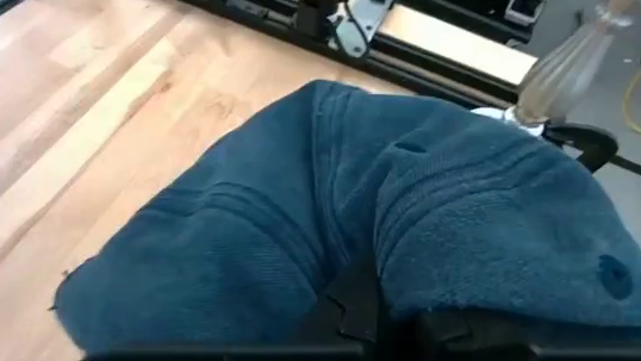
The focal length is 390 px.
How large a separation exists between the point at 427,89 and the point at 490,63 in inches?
5.50

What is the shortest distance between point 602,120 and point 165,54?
2.13 meters

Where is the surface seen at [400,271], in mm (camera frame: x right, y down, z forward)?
(18, 20, 83)

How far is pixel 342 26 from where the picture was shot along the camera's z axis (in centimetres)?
55.8

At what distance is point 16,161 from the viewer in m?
0.42

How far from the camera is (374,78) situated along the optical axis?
1.808 feet

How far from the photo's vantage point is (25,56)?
0.49 metres

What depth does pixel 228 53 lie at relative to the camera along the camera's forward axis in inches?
21.59

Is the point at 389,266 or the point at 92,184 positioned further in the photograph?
the point at 92,184

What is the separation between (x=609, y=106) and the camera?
76.81 inches

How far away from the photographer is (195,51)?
0.54m

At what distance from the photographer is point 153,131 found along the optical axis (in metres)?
0.46

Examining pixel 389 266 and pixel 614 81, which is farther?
pixel 614 81

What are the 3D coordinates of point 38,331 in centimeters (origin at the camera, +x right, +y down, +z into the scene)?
(-24.4, 13.1, 33.6)

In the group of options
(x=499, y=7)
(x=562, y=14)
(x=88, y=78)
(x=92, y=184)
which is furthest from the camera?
(x=562, y=14)

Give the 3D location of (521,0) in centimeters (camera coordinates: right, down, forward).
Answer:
(102.0, -91.2, 192.2)

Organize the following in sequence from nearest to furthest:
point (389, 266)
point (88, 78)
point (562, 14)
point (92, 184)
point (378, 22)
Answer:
point (389, 266) < point (92, 184) < point (88, 78) < point (378, 22) < point (562, 14)

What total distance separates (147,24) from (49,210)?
0.30m

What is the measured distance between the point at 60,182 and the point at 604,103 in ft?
7.84

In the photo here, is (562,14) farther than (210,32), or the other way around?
(562,14)

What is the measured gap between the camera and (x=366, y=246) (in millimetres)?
111

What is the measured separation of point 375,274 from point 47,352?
36.8cm

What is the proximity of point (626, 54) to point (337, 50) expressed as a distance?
2511 mm
